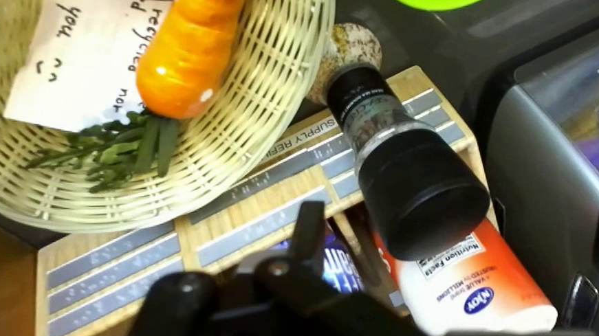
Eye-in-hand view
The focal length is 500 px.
A grasp on the black cap located at column 421, row 191 requires a jaw opening of about 0.055 m.
The black cap located at column 421, row 191 is at a depth of 0.237 m.
